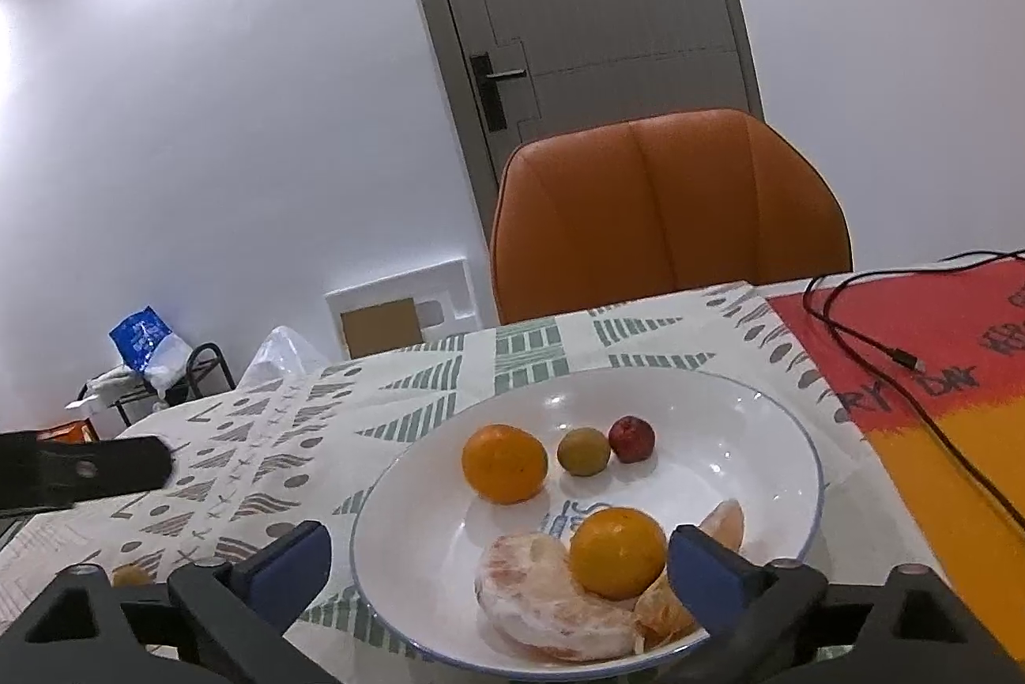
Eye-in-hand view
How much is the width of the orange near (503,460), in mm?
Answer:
43 millimetres
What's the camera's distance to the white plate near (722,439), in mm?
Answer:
281 millimetres
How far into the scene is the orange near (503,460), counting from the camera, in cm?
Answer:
28.8 centimetres
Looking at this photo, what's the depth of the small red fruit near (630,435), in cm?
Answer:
30.5 centimetres
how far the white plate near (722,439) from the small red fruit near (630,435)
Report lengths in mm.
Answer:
49 millimetres
